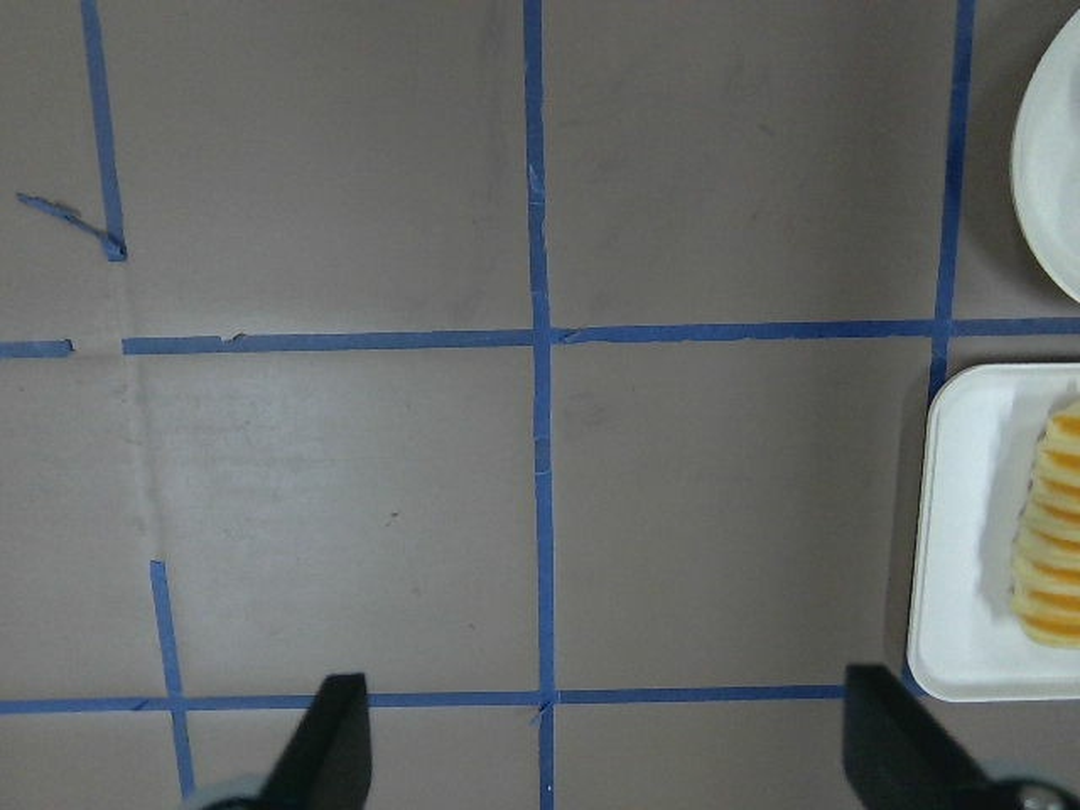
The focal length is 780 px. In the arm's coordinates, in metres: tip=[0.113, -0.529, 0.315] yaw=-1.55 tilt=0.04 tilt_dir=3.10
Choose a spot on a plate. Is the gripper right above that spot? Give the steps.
Plate: pixel (969, 648)
Where the gripper would land: (565, 420)
Error right in the picture ≈ 0.260 m
Error up in the picture ≈ -0.156 m
Picture right, in the arm's axes = (cos(yaw), sin(yaw)) = (cos(-1.55), sin(-1.55)) = (0.021, -1.000)
Picture up, in the arm's axes = (-sin(yaw), cos(yaw)) = (1.000, 0.021)
Move = error right × picture right + error up × picture up = 0.260 × (0.021, -1.000) + (-0.156) × (1.000, 0.021) = (-0.151, -0.263) m
New position = tip + move = (0.113, -0.529) + (-0.151, -0.263) = (-0.038, -0.792) m
Distance to move = √((-0.151)² + (-0.263)²) = 0.303 m
Lined up (within 0.02 m)? 0.303 ≥ 0.02, so no
